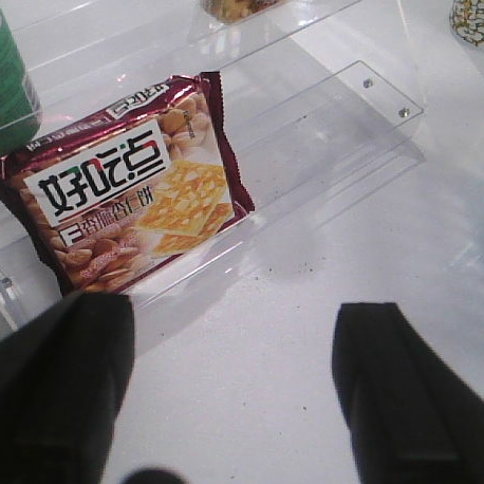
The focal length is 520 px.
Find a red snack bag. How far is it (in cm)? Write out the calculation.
Position in the image: (127, 188)
Endpoints: (30, 237), (229, 145)
Span in the image = √((229 − 30)² + (237 − 145)²) = 219 px
True span ≈ 13.8 cm
Depth = focal length × true span ÷ span in the image = 520 × 13.8 ÷ 219 = 32.8 cm
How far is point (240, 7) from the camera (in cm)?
35.9
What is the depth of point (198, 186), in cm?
34.5
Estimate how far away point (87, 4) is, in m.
0.566
